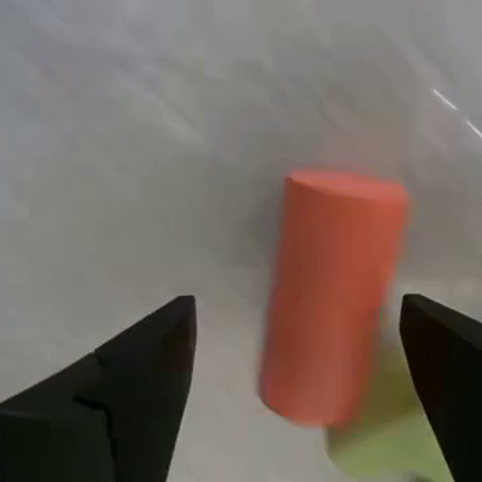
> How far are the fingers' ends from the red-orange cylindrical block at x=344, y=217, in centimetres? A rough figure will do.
3 cm
